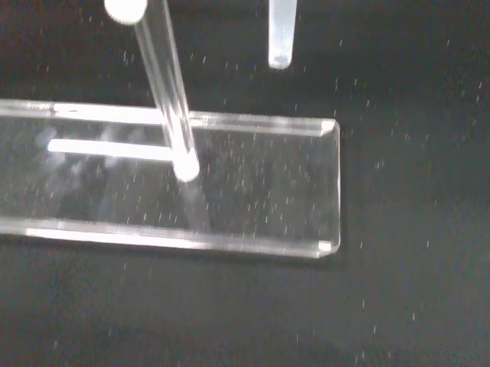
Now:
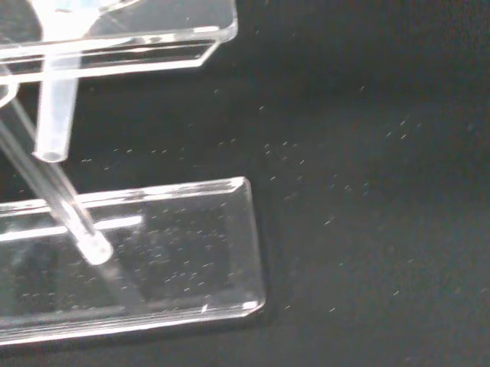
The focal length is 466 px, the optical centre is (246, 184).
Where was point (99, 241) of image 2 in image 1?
[191, 158]
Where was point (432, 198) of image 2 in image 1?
out of view
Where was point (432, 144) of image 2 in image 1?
out of view
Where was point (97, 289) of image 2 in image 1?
[183, 202]
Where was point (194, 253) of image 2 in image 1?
[277, 186]
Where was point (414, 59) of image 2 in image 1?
out of view
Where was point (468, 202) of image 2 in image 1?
out of view
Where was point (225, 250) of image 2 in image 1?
[308, 189]
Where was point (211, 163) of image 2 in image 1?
[306, 104]
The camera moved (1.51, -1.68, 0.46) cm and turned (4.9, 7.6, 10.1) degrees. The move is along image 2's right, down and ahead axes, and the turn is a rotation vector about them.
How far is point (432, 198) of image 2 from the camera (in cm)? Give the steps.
Same point in image 1: out of view, so can't triangulate
Estimated depth: about 31.5 cm
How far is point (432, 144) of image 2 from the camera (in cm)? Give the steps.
Same point in image 1: out of view, so can't triangulate
Estimated depth: about 34.3 cm
